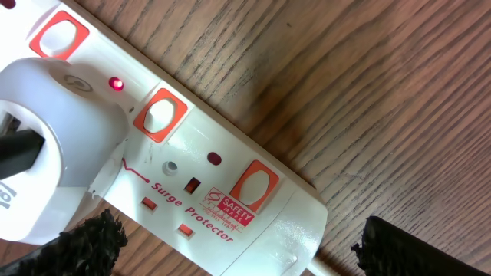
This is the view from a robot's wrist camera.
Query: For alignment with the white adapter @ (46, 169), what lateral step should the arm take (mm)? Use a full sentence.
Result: Compared with the fingertips, the white adapter @ (46, 169) sits off to the side by 66 millimeters left.
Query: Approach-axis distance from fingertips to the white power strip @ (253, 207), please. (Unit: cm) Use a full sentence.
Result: The forward offset of the white power strip @ (253, 207) from the gripper's fingertips along the approach axis is 2.2 centimeters.
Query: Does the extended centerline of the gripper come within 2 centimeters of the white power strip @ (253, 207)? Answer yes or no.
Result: Yes
